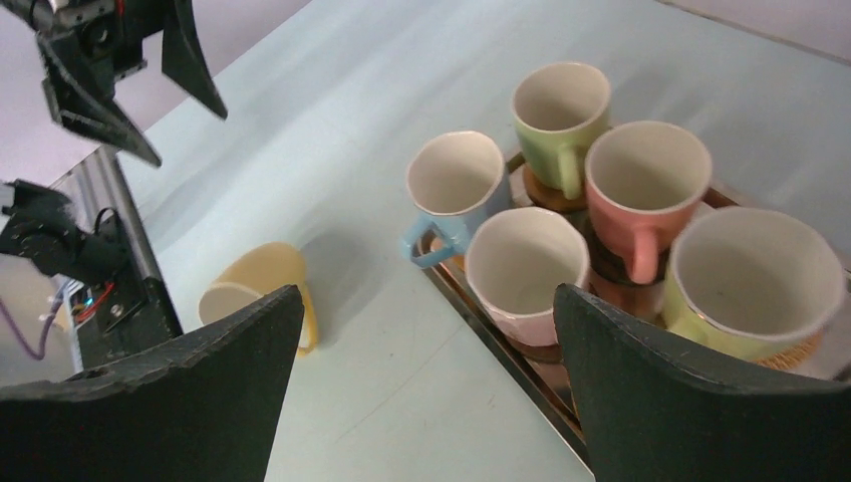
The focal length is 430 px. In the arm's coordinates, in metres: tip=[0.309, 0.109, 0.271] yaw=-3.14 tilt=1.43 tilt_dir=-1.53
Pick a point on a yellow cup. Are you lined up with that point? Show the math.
Yellow cup: pixel (270, 268)
Spot straight below the gripper: (515, 413)
Offset right in the picture ≈ -0.222 m
Offset up in the picture ≈ 0.137 m
Picture right, in the arm's axes = (cos(yaw), sin(yaw)) = (cos(-3.14), sin(-3.14)) = (-1.000, -0.002)
Picture up, in the arm's axes = (-sin(yaw), cos(yaw)) = (0.002, -1.000)
Move = offset right · picture right + offset up · picture up = -0.222 · (-1.000, -0.002) + 0.137 · (0.002, -1.000) = (0.222, -0.137) m
New position = tip + move = (0.309, 0.109) + (0.222, -0.137) = (0.531, -0.028) m
Length of the move = √(0.222² + (-0.137)²) = 0.261 m
Lined up (within 0.02 m)? 0.261 ≥ 0.02, so no
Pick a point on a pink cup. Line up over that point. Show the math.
Pink cup: pixel (648, 170)
Spot straight below the gripper: (515, 413)
Offset right in the picture ≈ 0.128 m
Offset up in the picture ≈ 0.156 m
Picture right, in the arm's axes = (cos(yaw), sin(yaw)) = (cos(-3.14), sin(-3.14)) = (-1.000, -0.002)
Picture up, in the arm's axes = (-sin(yaw), cos(yaw)) = (0.002, -1.000)
Move = offset right · picture right + offset up · picture up = 0.128 · (-1.000, -0.002) + 0.156 · (0.002, -1.000) = (-0.128, -0.156) m
New position = tip + move = (0.309, 0.109) + (-0.128, -0.156) = (0.181, -0.047) m
Length of the move = √((-0.128)² + (-0.156)²) = 0.202 m
Already lined up (within 0.02 m)? 0.202 ≥ 0.02, so no
